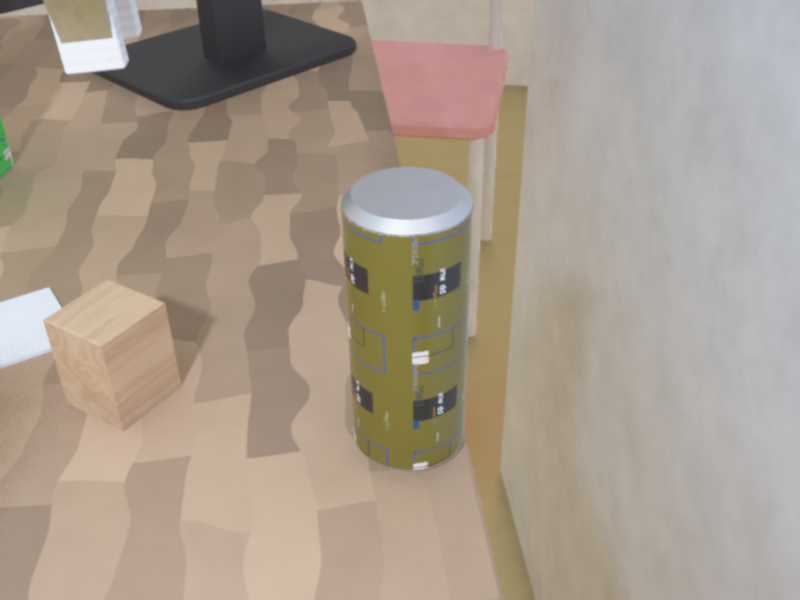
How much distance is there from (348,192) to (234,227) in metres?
0.26

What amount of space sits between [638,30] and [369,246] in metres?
0.48

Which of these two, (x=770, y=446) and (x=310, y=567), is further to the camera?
(x=770, y=446)

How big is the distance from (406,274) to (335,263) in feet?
0.72

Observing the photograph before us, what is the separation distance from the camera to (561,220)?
3.297ft

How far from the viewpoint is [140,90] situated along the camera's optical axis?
78.9 centimetres

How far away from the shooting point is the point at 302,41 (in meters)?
0.88

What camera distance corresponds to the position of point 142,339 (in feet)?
1.42

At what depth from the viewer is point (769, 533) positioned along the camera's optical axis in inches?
22.20

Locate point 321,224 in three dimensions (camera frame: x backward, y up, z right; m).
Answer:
(-0.605, 0.051, -0.053)

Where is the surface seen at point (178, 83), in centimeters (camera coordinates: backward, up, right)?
(-79.3, 19.2, -19.7)

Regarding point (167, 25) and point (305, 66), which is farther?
point (167, 25)

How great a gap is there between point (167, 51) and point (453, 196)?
598mm

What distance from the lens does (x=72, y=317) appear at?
42.7 cm

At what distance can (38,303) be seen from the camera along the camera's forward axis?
0.53 meters

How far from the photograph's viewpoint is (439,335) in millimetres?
370

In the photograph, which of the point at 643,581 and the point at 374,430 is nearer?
the point at 374,430
